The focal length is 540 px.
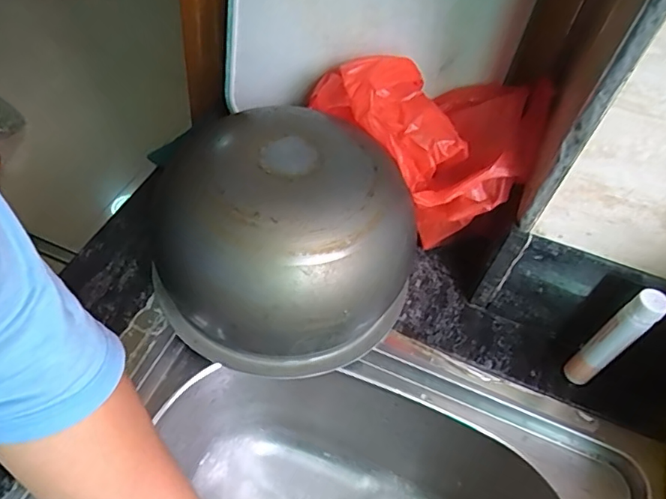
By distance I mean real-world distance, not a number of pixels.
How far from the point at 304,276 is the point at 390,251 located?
70 mm

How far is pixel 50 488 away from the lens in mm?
315

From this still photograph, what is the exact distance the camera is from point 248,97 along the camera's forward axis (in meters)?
0.578

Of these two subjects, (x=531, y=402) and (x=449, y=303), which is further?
(x=449, y=303)

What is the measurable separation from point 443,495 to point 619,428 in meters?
0.183

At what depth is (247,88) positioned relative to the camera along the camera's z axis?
57.1 centimetres

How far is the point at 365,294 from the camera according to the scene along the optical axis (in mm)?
389

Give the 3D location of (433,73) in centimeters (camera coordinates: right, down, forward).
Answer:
(9.2, -16.2, 50.5)

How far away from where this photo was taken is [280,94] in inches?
22.41

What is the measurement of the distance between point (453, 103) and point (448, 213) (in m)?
0.114

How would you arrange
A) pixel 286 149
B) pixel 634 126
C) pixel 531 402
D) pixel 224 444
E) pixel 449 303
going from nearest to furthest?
pixel 634 126 < pixel 286 149 < pixel 531 402 < pixel 449 303 < pixel 224 444

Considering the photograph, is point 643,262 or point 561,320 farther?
point 561,320

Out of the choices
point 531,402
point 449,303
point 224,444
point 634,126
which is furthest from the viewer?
point 224,444

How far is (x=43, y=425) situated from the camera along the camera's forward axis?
0.965 ft

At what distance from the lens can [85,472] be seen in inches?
12.30

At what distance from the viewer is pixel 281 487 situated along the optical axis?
0.556 meters

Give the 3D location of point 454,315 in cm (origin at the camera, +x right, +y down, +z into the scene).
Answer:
(10.8, 5.8, 48.9)

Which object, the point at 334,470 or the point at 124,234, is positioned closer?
the point at 124,234

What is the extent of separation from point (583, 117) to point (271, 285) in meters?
0.224

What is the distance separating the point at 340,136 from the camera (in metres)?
0.436

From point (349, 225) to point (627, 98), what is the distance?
18.2 cm

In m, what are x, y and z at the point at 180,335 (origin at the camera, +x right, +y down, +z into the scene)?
(-0.126, 0.071, 0.442)

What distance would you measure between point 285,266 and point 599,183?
0.709ft
